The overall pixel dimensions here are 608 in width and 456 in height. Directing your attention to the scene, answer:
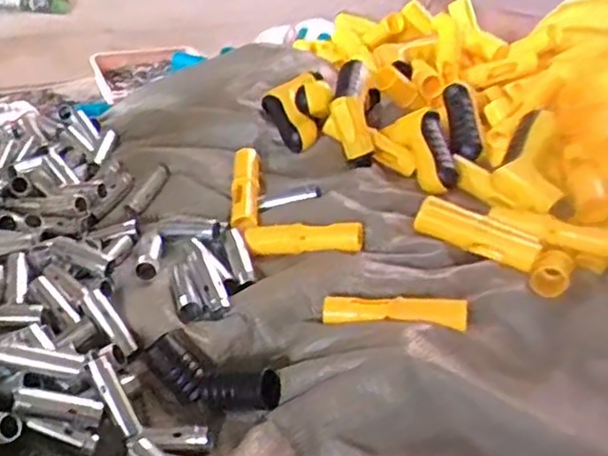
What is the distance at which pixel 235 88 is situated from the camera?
95.9 cm

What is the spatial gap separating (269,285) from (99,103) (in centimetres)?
59.8

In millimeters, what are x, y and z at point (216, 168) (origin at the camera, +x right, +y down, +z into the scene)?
(-108, -72, 797)

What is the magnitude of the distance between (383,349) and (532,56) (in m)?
0.592

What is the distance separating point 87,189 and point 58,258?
11.7 cm

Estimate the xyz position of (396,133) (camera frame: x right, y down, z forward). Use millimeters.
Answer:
(103, -107, 815)

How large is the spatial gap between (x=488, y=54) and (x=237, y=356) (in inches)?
25.06

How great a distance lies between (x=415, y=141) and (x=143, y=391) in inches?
17.11

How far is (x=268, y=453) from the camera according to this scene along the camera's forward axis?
480 millimetres

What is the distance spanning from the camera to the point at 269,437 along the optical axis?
19.35 inches

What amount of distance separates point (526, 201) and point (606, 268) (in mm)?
133

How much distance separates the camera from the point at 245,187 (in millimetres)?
747

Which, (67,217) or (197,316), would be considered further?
(67,217)

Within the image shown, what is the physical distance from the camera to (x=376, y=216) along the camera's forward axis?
70.7cm

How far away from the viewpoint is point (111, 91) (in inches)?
42.98

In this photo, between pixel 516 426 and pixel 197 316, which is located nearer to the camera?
pixel 516 426

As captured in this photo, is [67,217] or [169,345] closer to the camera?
[169,345]

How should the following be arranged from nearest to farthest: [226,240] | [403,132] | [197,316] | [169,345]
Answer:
[169,345]
[197,316]
[226,240]
[403,132]

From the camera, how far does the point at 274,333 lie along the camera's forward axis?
59.2cm

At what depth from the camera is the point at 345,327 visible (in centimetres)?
57.9

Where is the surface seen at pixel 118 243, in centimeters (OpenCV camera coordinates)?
(-20.6, 1.5, 70.1)

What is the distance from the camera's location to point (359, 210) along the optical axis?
714 millimetres

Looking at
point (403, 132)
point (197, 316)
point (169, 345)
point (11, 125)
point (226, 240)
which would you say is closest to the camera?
point (169, 345)
